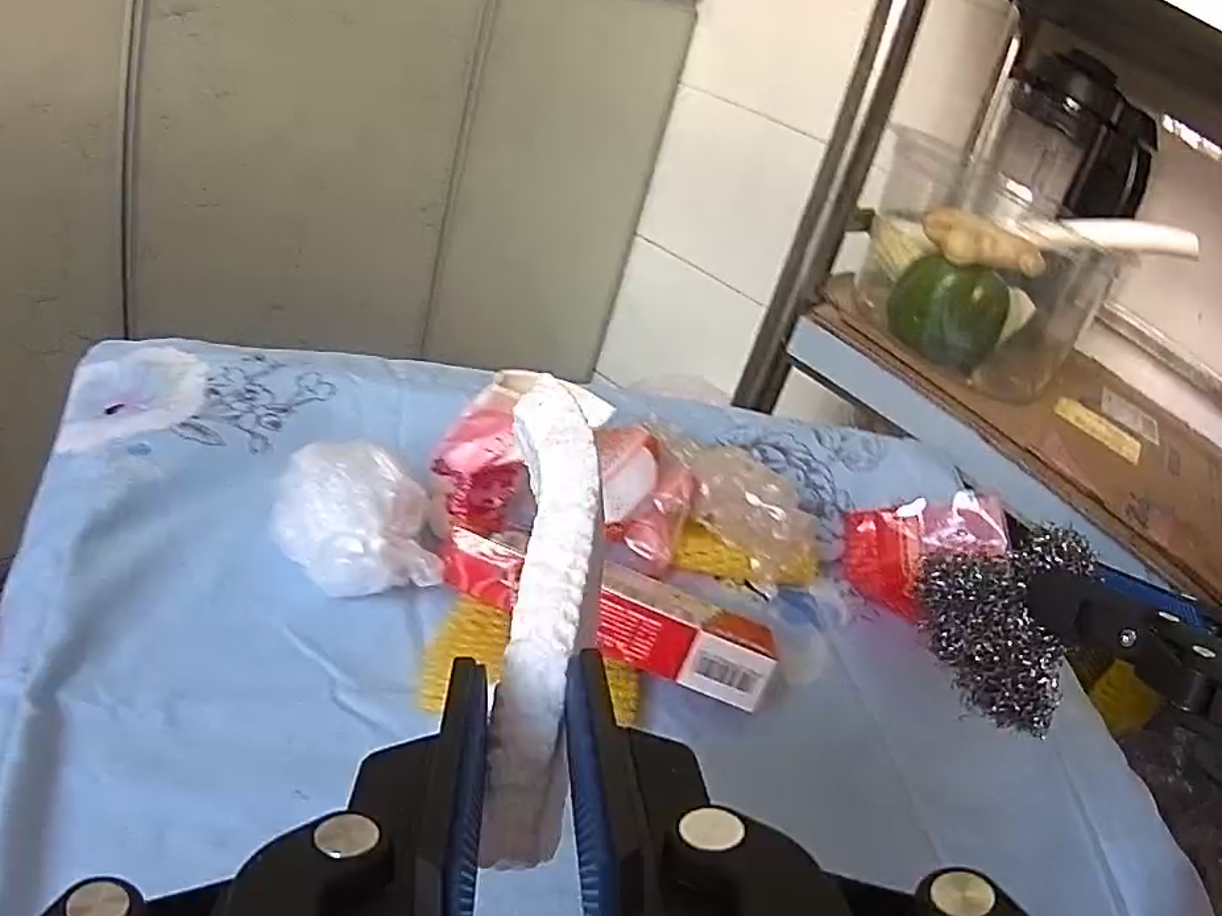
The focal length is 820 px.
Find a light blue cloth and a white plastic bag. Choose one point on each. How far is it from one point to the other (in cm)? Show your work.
Light blue cloth: pixel (179, 703), depth ≈ 26.1 cm
White plastic bag: pixel (348, 513), depth ≈ 29.9 cm
Difference in the image plane ≈ 8.6 cm
Depth difference = 29.9 − 26.1 = 3.8 cm
Straight-line distance = √(difference in the image plane² + depth difference²) = √(8.6² + 3.8²) = 9.4 cm
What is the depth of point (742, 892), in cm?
7.1
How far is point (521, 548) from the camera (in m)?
0.317
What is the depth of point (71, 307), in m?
0.681
